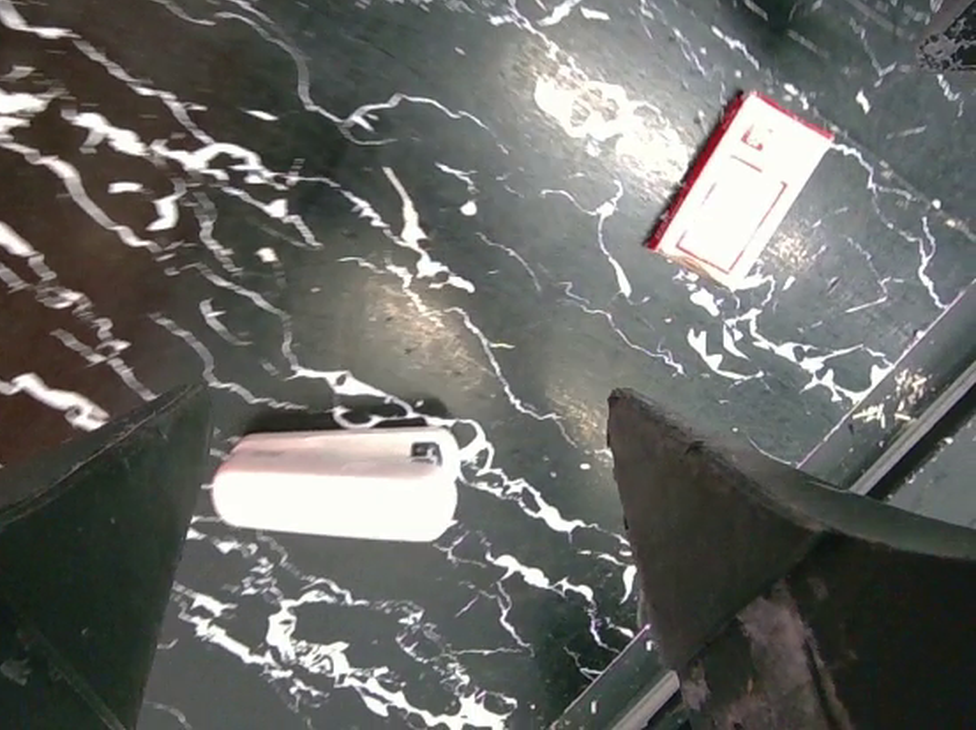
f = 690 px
**Question:** I'm curious how wide the small red-and-white box @ (758,161) is.
[A] 0.04 m
[B] 0.02 m
**Answer:** A

**Question:** Estimate the actual length of the small red-and-white box @ (758,161).
[A] 0.14 m
[B] 0.03 m
[C] 0.28 m
[D] 0.07 m
**Answer:** D

**Question:** In this picture, how far from the camera is the small red-and-white box @ (758,161)?
[A] 0.27 m
[B] 0.15 m
**Answer:** A

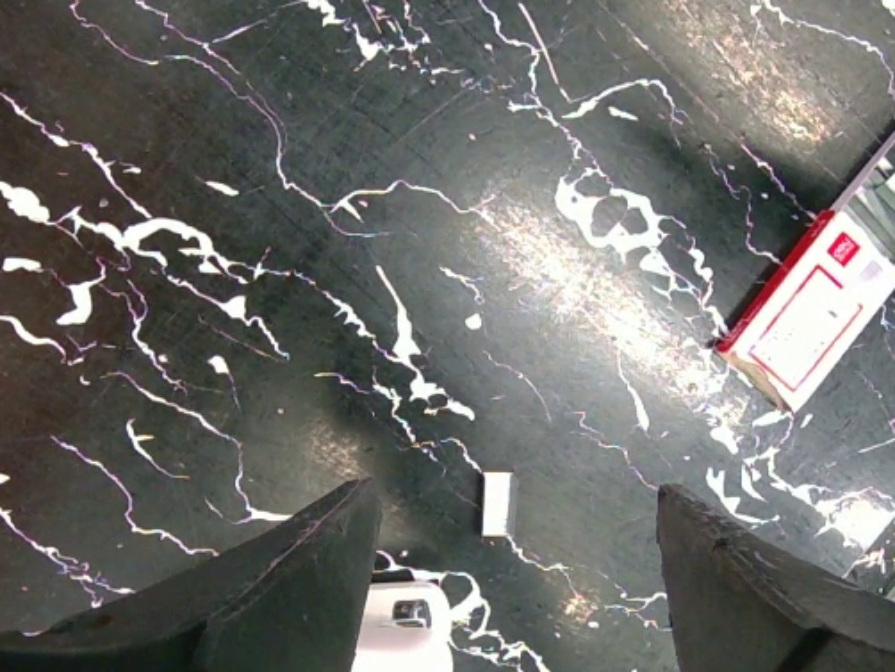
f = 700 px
**Question:** I'm curious how wide the red-and-white box @ (835,280) is.
[A] 0.02 m
[B] 0.04 m
[C] 0.07 m
**Answer:** B

**Question:** Estimate the actual length of the red-and-white box @ (835,280).
[A] 0.11 m
[B] 0.16 m
[C] 0.07 m
**Answer:** C

**Question:** In this picture, how far from the camera is the red-and-white box @ (835,280)?
[A] 0.12 m
[B] 0.06 m
[C] 0.26 m
**Answer:** C

